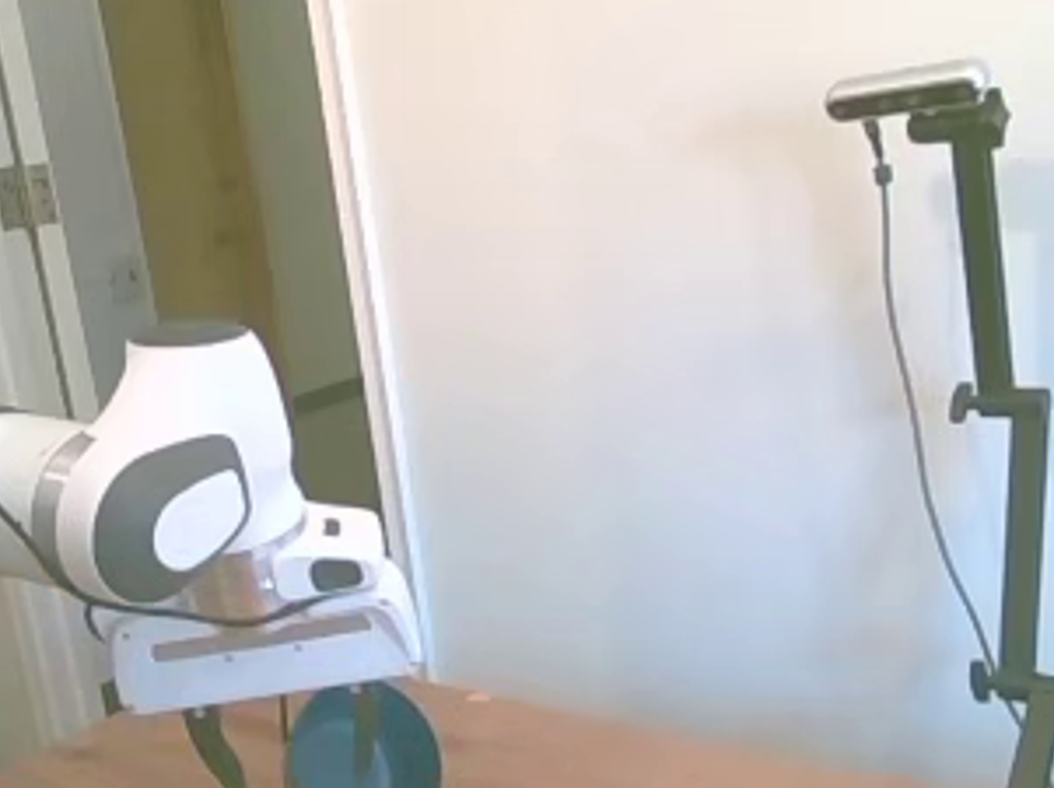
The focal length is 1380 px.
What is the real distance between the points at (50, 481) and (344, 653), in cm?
23.6
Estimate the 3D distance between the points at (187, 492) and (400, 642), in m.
0.21
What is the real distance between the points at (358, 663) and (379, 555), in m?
0.08
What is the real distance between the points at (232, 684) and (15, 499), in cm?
21.2
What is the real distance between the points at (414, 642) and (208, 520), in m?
0.19
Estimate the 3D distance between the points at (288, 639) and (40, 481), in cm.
20.8
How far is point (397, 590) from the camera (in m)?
0.86
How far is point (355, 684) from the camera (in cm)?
90.5
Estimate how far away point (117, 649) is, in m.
0.87
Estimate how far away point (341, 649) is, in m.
0.88
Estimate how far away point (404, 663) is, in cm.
89.1
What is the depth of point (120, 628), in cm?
86.7
